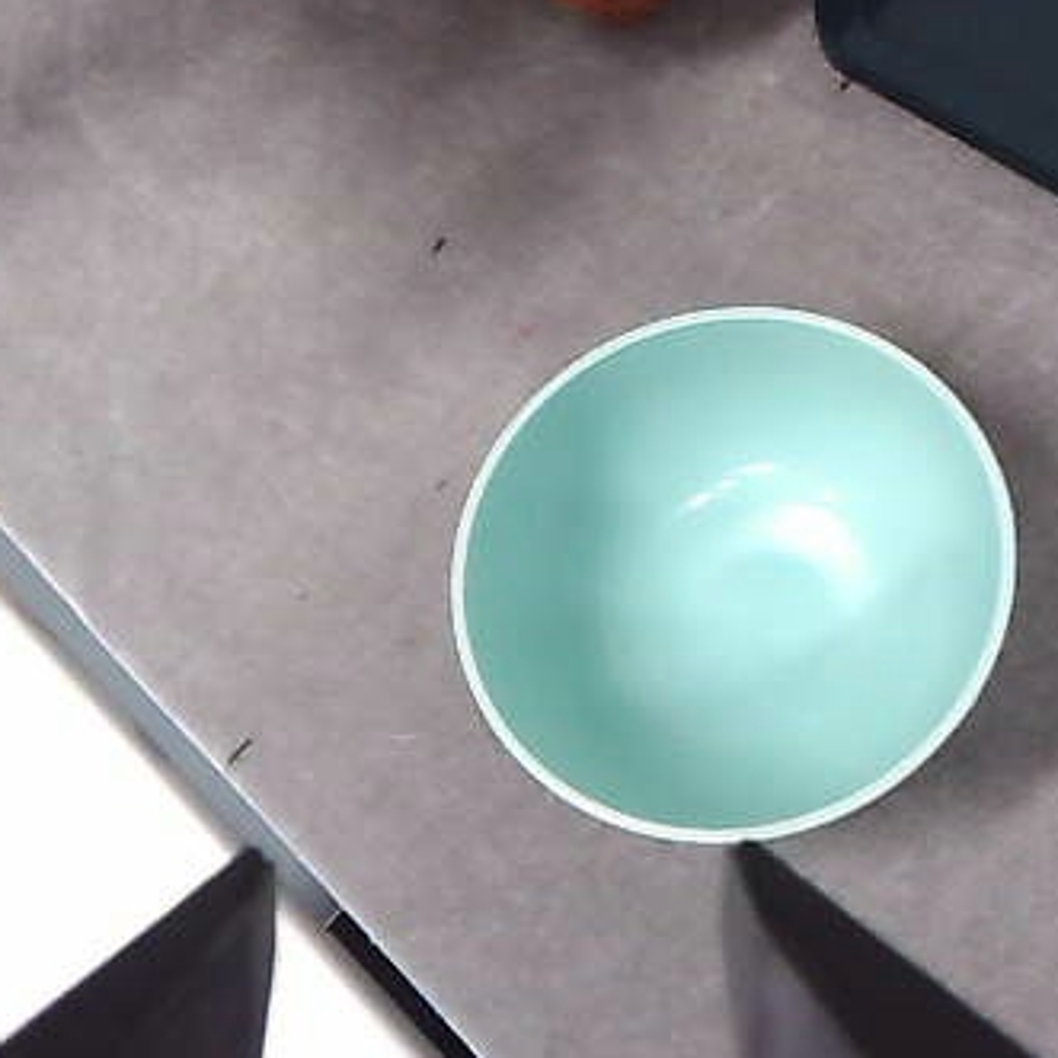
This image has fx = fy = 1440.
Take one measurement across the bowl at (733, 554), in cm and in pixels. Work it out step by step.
Real span ≈ 12.3 cm
Edge pixels: (452, 573), (1011, 573)
Span in pixels = 1011 − 452 = 559 px
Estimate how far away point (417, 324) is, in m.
0.420
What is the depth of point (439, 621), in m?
0.385
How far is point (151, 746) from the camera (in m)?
0.404
